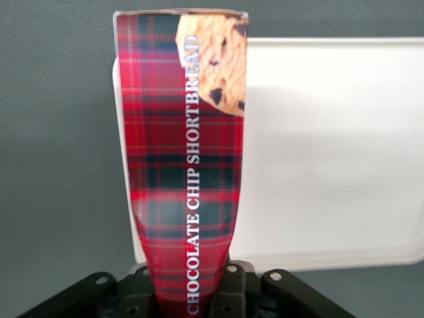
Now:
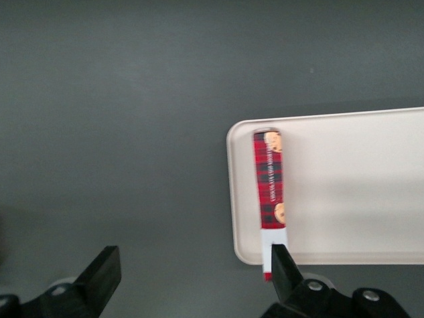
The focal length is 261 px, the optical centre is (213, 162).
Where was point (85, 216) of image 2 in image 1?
out of view
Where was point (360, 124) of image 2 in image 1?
[338, 58]
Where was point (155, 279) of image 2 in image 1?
[27, 287]
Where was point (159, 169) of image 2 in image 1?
[12, 118]
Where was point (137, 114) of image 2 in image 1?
out of view
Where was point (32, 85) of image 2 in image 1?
out of view
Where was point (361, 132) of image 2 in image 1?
[338, 71]
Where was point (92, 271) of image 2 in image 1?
on the gripper
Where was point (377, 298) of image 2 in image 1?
on the gripper
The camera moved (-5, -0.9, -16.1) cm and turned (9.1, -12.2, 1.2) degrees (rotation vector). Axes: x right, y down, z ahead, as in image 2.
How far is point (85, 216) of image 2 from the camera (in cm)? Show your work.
In image 1: out of view, so can't triangulate
Estimated depth ≈ 50.2 cm
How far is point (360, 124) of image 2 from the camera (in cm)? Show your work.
In image 1: (338, 58)
Lens distortion: small
Without the rotation = (338, 58) rotated by (-9.1, 12.2, -1.2) degrees = (404, 90)
Disparity in x = 404 - 360 = 44 px
Pixels from centre = 404 - 213 = 191 px
Depth = (focal length · move right - pixels from centre · move ahead) / disparity = (261 · (-5) - 191 · (-16.1)) / 44 = (-1305 - (-3075.1)) / 44 = 1770.1 / 44 = 40.2 cm
